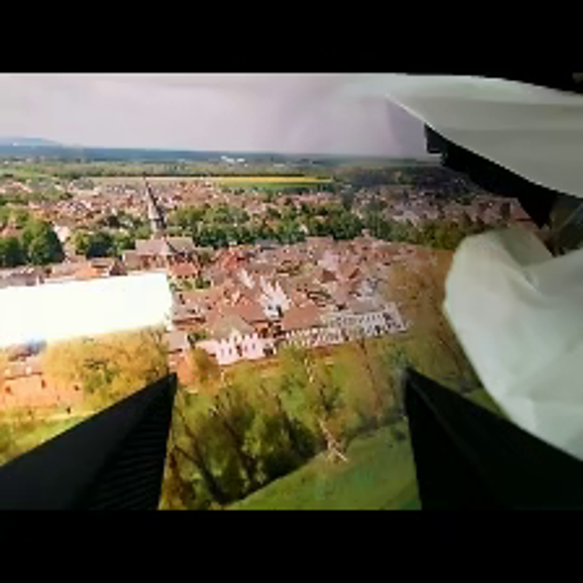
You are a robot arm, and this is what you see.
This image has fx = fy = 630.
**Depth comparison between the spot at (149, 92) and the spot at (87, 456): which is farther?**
the spot at (149, 92)

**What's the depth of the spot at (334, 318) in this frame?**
approx. 0.748 m

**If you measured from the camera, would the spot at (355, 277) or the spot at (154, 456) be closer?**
the spot at (154, 456)

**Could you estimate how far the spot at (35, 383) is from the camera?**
approx. 0.529 m

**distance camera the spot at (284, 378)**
approx. 0.668 m

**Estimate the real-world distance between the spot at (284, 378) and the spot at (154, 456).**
approx. 0.535 m

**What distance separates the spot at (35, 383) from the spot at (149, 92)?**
approx. 0.373 m

